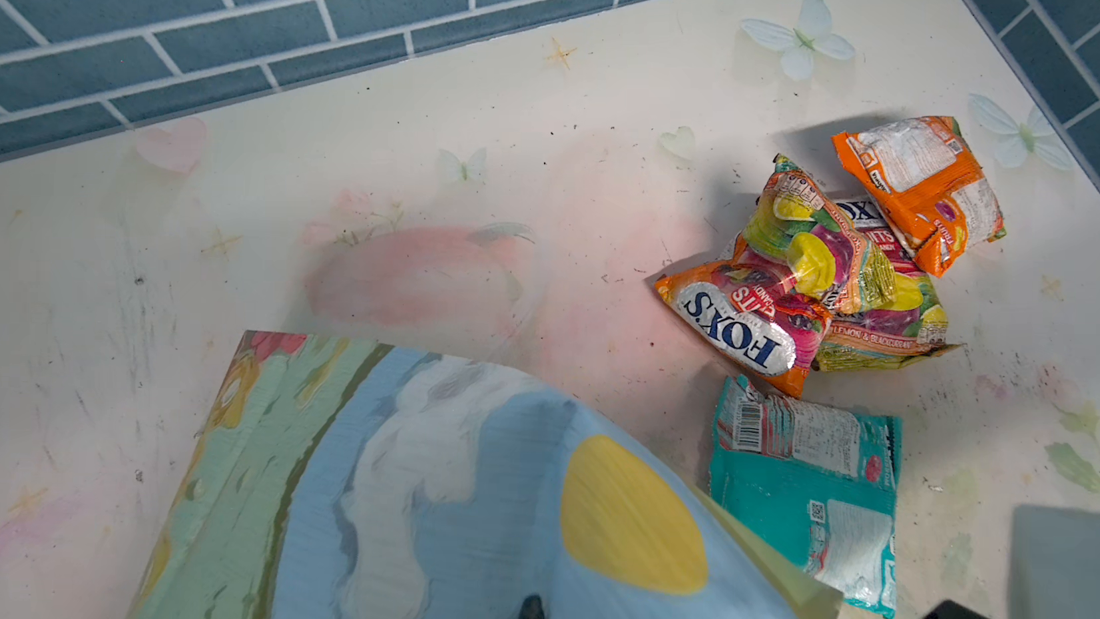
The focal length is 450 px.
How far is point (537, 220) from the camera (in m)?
0.38
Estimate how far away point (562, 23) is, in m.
0.43
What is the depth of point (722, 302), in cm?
32.4
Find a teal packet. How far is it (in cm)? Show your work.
Pixel: (805, 466)
Edge pixels: (710, 470), (894, 518)
Size in the image = √((894 − 710)² + (518 − 470)²) = 190 px
Real size ≈ 13.4 cm
Depth = focal length × real size / size in the image = 450 × 13.4 / 190 = 31.7 cm
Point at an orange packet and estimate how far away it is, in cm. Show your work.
Pixel: (911, 161)
Edge pixels: (886, 124), (966, 247)
Size in the image = √((966 − 886)² + (247 − 124)²) = 147 px
Real size ≈ 11.2 cm
Depth = focal length × real size / size in the image = 450 × 11.2 / 147 = 34.3 cm
